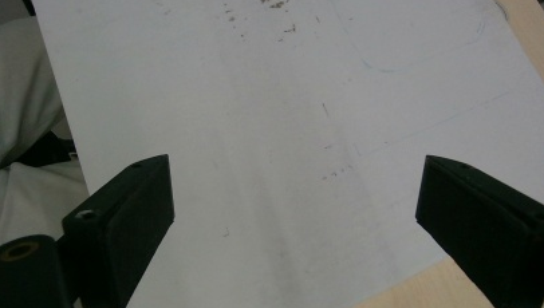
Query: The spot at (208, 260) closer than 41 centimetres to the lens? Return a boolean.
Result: true
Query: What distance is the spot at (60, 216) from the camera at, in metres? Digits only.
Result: 0.357
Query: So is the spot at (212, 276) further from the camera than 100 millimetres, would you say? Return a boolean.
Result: true
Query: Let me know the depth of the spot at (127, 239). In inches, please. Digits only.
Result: 2.7
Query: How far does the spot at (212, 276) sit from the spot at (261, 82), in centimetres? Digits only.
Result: 19.1
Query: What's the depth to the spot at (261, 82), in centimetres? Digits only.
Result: 29.9
